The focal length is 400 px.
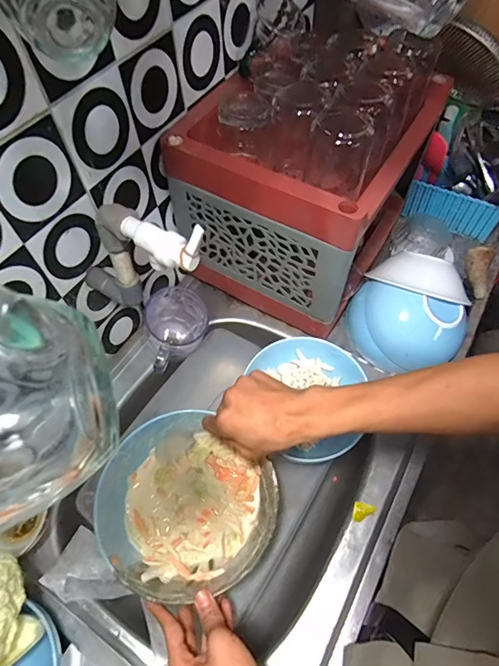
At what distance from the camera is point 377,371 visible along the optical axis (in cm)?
67.2

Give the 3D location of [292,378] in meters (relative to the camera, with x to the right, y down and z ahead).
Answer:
(0.063, 0.066, 0.591)

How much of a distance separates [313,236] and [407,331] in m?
0.229

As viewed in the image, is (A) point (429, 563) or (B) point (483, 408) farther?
(A) point (429, 563)

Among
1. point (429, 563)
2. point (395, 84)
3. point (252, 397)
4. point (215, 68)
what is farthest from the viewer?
point (215, 68)

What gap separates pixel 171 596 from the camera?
41.3 cm

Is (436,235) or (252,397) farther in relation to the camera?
(436,235)

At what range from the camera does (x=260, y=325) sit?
2.372 ft

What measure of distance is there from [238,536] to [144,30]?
590mm

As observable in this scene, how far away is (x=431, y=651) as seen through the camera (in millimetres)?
327

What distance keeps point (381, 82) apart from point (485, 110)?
0.874ft

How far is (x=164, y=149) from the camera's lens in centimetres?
53.3

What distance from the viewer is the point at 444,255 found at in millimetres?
780

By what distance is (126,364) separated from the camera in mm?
688

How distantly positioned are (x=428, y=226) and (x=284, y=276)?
12.57 inches

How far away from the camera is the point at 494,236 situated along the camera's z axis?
0.801 metres

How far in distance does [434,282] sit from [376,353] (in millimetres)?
140

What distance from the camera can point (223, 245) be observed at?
629mm

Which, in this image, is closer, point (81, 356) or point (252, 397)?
point (81, 356)

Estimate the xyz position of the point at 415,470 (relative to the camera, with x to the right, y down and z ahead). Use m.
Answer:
(0.233, 0.192, 0.566)

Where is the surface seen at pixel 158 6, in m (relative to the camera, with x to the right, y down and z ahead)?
(-0.101, -0.361, 0.448)

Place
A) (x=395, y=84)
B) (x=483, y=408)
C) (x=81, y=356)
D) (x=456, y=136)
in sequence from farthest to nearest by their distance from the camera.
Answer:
1. (x=456, y=136)
2. (x=395, y=84)
3. (x=483, y=408)
4. (x=81, y=356)

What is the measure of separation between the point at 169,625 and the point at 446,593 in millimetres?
281
